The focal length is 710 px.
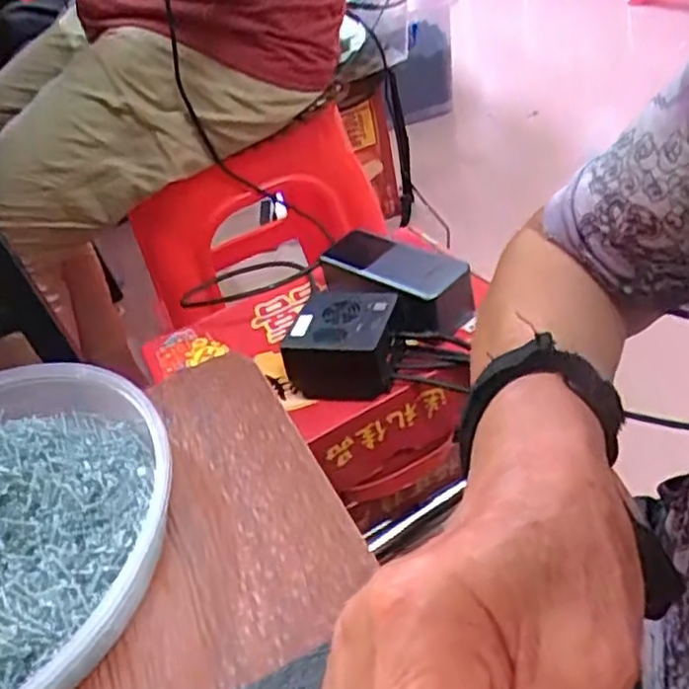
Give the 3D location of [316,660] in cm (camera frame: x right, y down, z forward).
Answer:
(-1.2, 13.5, 30.3)

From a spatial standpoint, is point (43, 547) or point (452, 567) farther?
point (43, 547)

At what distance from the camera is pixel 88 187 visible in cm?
78.9

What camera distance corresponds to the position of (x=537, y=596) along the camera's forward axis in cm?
15.9

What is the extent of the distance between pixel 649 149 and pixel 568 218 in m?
0.050

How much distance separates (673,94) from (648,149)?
24 millimetres

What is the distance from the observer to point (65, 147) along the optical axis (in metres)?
0.757

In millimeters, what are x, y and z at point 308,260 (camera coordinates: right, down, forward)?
(-71, -167, 1398)

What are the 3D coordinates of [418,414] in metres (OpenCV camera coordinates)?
(0.057, 0.054, 0.544)

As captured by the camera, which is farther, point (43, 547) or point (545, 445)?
point (43, 547)

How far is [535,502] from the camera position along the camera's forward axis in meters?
0.181

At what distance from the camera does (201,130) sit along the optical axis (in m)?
0.772

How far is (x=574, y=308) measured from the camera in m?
0.301

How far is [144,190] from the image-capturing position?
0.798 metres

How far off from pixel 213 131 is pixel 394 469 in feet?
1.443

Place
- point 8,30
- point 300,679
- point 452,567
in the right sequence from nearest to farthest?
point 452,567 < point 300,679 < point 8,30

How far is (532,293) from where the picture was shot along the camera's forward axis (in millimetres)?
308

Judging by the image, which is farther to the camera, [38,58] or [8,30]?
[8,30]

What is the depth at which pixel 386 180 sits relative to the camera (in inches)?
55.97

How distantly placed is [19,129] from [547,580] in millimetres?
756

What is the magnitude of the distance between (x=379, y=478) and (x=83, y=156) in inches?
19.12

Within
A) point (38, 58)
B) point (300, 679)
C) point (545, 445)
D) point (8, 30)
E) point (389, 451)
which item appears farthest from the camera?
point (8, 30)

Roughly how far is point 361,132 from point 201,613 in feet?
3.631
